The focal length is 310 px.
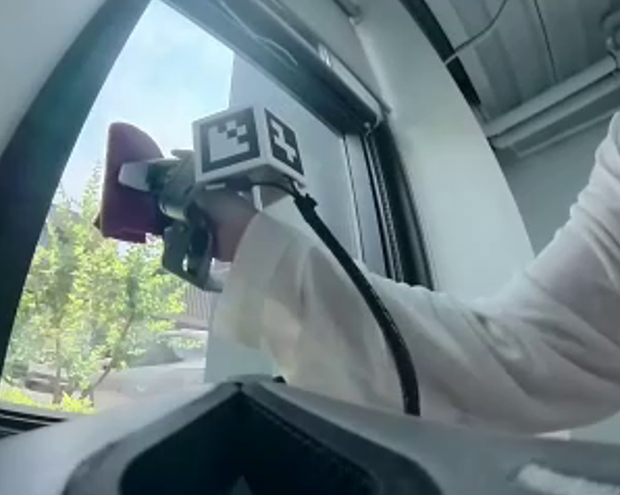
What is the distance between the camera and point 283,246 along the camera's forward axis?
0.245 m

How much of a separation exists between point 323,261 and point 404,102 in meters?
0.860

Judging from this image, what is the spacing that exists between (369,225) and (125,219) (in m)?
0.601

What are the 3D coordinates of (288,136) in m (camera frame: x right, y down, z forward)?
(-0.017, -0.096, 0.263)

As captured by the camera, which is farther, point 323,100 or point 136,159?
point 323,100

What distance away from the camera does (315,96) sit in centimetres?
78.7

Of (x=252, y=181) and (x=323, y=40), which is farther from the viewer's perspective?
(x=323, y=40)

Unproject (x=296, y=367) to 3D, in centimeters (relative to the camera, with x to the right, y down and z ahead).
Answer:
(-0.9, 9.8, 25.2)

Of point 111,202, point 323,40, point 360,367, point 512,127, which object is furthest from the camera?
point 512,127

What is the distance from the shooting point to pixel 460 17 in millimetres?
1490

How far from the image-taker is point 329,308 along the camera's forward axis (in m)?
0.244

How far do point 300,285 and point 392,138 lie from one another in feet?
2.570

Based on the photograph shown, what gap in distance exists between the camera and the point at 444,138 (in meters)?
0.807

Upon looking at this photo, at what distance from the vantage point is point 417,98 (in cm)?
89.5

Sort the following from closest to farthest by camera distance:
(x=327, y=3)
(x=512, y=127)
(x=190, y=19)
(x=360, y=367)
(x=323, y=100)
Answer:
(x=360, y=367) → (x=190, y=19) → (x=323, y=100) → (x=327, y=3) → (x=512, y=127)

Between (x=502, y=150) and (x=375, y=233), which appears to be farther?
(x=502, y=150)

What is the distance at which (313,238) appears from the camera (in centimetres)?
25.5

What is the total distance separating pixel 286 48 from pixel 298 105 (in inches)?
7.05

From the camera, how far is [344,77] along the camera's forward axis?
0.768m

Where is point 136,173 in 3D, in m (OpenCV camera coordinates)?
(-0.173, -0.075, 0.277)

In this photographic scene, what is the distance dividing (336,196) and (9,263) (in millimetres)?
770

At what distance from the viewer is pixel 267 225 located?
24.9 centimetres

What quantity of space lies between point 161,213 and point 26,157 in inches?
5.83
